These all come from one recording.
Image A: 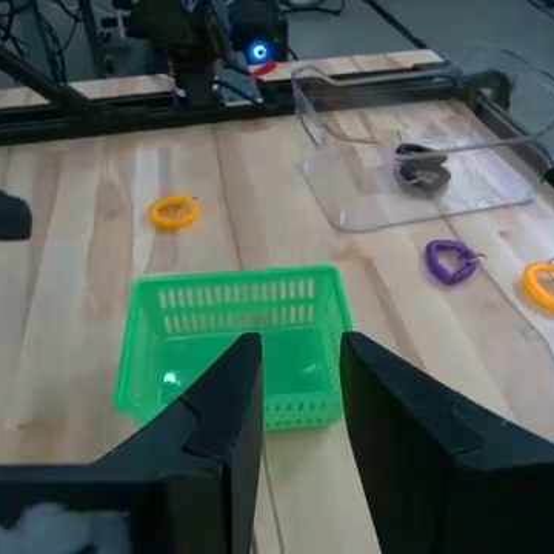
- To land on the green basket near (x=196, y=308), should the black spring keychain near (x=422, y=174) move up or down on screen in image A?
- Down.
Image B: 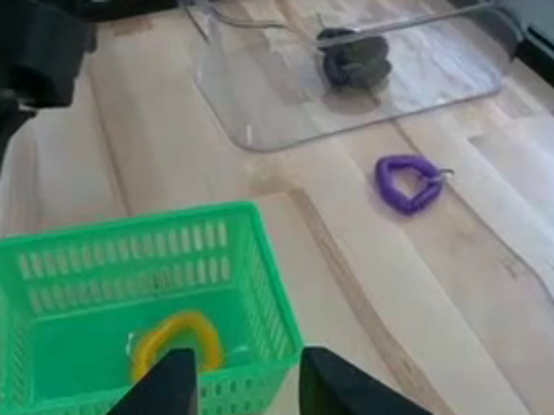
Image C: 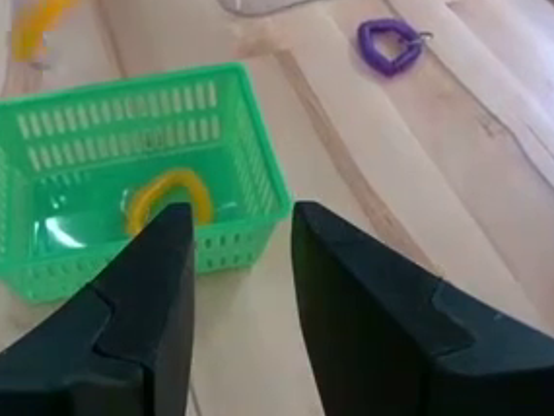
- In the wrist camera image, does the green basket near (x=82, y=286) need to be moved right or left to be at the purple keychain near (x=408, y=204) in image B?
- Right.
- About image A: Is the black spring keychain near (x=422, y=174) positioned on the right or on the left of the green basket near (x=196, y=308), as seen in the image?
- Right.
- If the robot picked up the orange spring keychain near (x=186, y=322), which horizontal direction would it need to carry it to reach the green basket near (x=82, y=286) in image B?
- Left.
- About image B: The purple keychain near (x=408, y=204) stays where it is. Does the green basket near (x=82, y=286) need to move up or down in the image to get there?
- Up.
